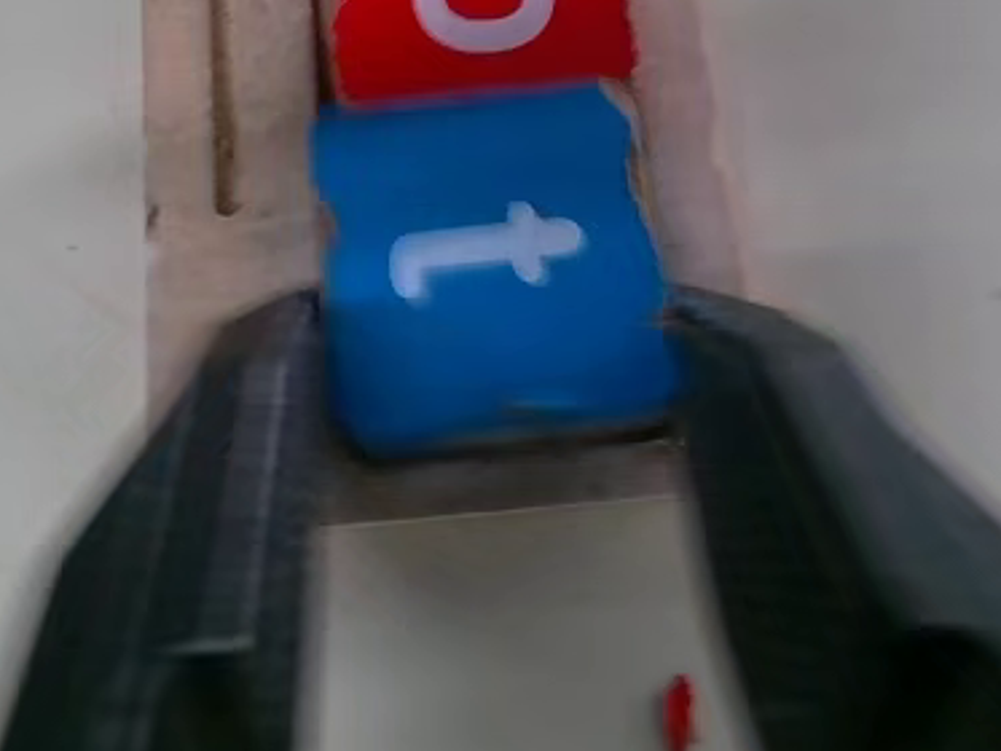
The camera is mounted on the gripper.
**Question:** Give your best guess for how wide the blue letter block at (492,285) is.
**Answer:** Maybe 2.9 centimeters.

